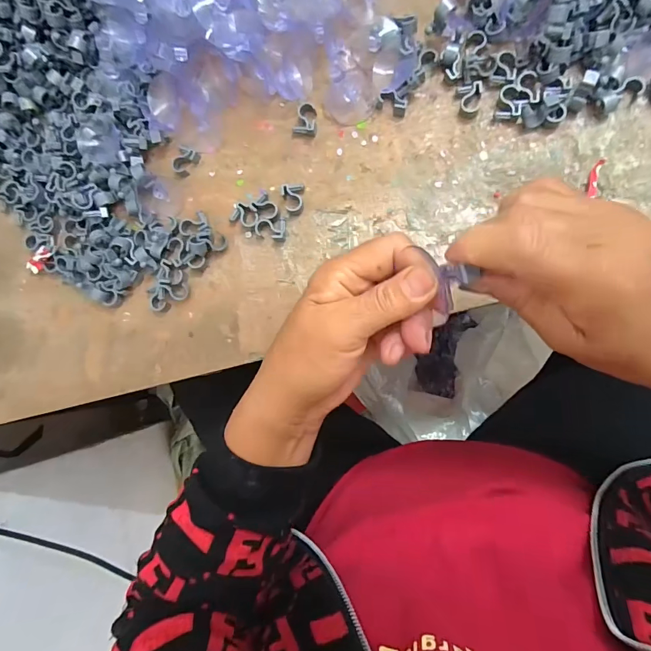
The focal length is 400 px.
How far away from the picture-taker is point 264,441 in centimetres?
23.5

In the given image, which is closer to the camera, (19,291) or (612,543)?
(612,543)

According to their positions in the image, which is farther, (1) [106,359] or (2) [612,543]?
(1) [106,359]

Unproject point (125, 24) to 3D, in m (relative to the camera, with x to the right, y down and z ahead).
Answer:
(-0.168, -0.253, 0.335)

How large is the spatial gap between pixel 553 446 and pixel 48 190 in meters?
0.60

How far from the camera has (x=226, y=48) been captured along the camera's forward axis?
330 mm

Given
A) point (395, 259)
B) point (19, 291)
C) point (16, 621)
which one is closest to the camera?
point (395, 259)

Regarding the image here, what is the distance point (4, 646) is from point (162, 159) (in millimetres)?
703

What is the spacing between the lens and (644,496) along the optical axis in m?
0.37

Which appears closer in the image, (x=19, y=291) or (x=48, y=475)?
(x=19, y=291)

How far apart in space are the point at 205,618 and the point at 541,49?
1.511 feet

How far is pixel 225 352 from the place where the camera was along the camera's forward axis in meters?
0.34

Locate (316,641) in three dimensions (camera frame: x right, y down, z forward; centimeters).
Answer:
(-0.5, 17.9, 22.6)

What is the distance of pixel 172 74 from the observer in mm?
345

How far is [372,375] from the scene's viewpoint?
19.00 inches

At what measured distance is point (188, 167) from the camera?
0.36 m

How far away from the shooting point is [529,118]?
12.14 inches

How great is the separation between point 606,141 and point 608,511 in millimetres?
284

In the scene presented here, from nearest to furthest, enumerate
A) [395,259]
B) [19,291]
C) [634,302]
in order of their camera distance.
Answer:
[634,302] < [395,259] < [19,291]

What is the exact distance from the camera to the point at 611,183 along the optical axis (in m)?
0.30

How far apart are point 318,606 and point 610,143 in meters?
0.39

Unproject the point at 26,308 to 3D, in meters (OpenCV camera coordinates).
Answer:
(-0.282, -0.016, 0.375)

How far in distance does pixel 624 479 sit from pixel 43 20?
26.15 inches
